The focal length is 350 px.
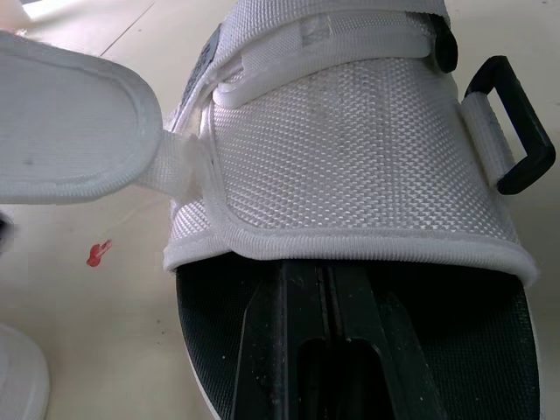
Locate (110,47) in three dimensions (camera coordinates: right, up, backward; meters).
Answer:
(-0.176, 0.168, -0.347)

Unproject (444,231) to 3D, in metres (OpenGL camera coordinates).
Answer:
(0.034, -0.004, -0.073)

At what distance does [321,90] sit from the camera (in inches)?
3.54

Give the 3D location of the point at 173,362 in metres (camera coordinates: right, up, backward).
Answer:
(-0.041, -0.057, -0.129)

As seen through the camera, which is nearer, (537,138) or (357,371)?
(357,371)

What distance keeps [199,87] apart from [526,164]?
92 millimetres

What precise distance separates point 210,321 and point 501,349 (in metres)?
0.08

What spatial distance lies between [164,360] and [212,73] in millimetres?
104

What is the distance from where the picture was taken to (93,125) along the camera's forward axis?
82 mm

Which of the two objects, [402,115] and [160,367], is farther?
[160,367]

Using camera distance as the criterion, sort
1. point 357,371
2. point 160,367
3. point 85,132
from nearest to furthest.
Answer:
point 357,371 → point 85,132 → point 160,367

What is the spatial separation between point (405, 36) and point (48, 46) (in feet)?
0.29

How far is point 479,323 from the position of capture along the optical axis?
0.09 meters

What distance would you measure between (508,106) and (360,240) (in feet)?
0.20

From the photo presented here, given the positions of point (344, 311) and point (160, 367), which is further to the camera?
point (160, 367)

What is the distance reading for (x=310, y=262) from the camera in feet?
0.24

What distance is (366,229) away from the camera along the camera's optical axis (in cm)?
7.1

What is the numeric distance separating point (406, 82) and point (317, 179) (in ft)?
0.13

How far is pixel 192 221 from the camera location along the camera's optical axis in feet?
0.32

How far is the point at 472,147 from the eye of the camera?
3.83 inches

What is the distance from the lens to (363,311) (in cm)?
6.2

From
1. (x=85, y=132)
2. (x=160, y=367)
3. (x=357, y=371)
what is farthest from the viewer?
(x=160, y=367)

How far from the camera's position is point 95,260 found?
0.17 meters
